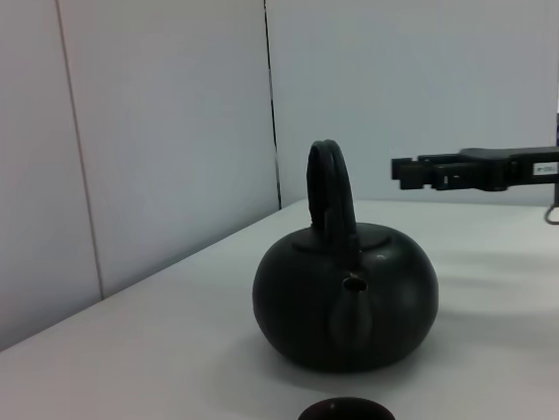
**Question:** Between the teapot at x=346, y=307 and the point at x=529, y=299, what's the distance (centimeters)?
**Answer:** 22.6

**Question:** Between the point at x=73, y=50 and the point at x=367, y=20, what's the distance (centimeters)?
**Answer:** 42.6

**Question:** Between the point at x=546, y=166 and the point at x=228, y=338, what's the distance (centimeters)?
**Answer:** 27.4

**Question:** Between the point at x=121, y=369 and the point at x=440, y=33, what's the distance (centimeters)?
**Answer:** 60.1

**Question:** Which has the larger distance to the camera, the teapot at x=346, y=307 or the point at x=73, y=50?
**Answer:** point at x=73, y=50

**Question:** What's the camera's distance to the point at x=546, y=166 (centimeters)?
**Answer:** 44.7

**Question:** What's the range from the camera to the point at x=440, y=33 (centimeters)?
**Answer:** 81.9

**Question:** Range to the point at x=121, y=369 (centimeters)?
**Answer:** 46.1

